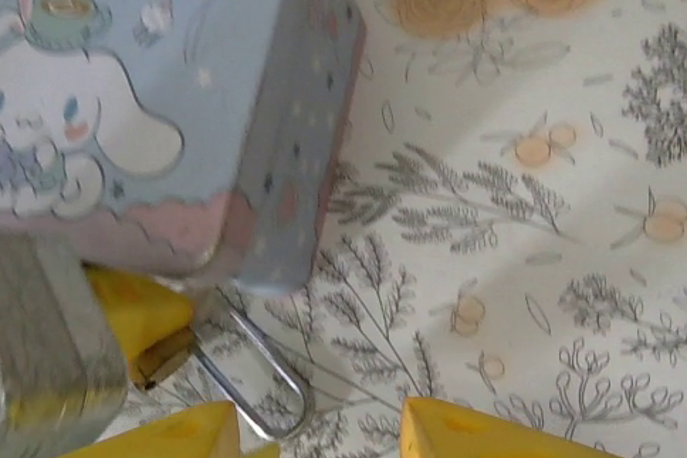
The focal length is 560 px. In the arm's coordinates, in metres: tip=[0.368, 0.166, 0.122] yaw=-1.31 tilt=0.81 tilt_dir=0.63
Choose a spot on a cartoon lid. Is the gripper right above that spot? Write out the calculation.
Cartoon lid: pixel (111, 74)
Spot straight below the gripper: (430, 403)
Error right in the picture ≈ -0.078 m
Error up in the picture ≈ 0.102 m
Picture right, in the arm's axes = (cos(yaw), sin(yaw)) = (cos(-1.31), sin(-1.31)) = (0.258, -0.966)
Picture up, in the arm's axes = (-sin(yaw), cos(yaw)) = (0.966, 0.258)
Move = error right × picture right + error up × picture up = -0.078 × (0.258, -0.966) + 0.102 × (0.966, 0.258) = (0.078, 0.102) m
Target = tip + move = (0.368, 0.166) + (0.078, 0.102) = (0.446, 0.268) m
Length of the move = √(0.078² + 0.102²) = 0.128 m
Lined up (within 0.02 m)? 0.128 ≥ 0.02, so no
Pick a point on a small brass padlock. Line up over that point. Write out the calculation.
Small brass padlock: pixel (162, 359)
Spot straight below the gripper: (430, 403)
Error right in the picture ≈ -0.098 m
Error up in the picture ≈ 0.017 m
Picture right, in the arm's axes = (cos(yaw), sin(yaw)) = (cos(-1.31), sin(-1.31)) = (0.258, -0.966)
Picture up, in the arm's axes = (-sin(yaw), cos(yaw)) = (0.966, 0.258)
Move = error right × picture right + error up × picture up = -0.098 × (0.258, -0.966) + 0.017 × (0.966, 0.258) = (-0.009, 0.099) m
Target = tip + move = (0.368, 0.166) + (-0.009, 0.099) = (0.359, 0.265) m
Length of the move = √((-0.009)² + 0.099²) = 0.099 m
Lined up before the move (within 0.02 m)? 0.099 ≥ 0.02, so no
